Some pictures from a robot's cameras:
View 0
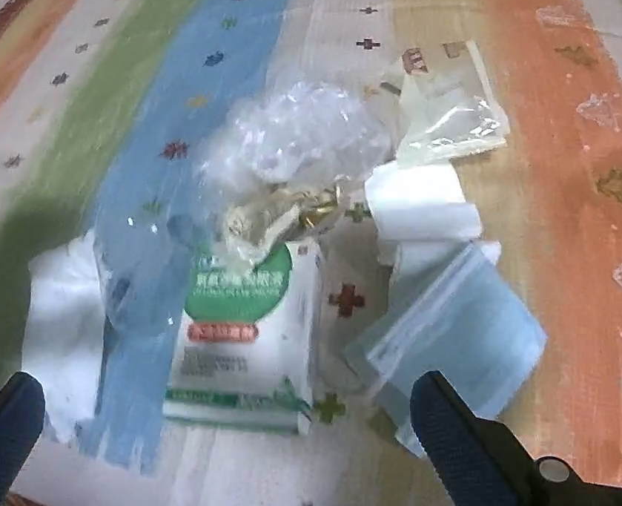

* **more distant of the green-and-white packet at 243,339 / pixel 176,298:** pixel 176,298
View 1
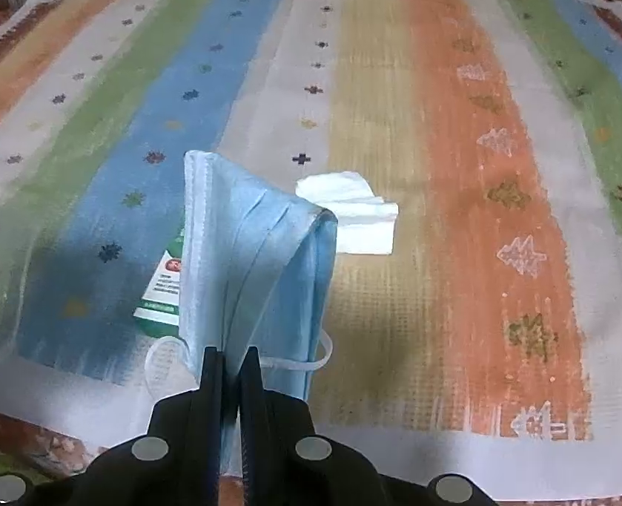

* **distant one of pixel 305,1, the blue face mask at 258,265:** pixel 305,1
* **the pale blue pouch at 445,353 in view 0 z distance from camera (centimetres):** 20.8
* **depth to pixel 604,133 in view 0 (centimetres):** 28.8
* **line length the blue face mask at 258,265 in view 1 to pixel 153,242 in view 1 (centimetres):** 26.5
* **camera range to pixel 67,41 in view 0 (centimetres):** 48.1
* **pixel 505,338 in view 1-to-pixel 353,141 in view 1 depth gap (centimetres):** 13.0
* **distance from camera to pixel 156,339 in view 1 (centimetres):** 29.7
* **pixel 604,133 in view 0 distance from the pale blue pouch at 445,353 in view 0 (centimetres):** 22.7
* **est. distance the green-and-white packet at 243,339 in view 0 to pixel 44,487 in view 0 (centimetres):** 16.4
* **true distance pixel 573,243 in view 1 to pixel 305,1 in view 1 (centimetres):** 54.1
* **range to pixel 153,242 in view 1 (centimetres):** 35.6
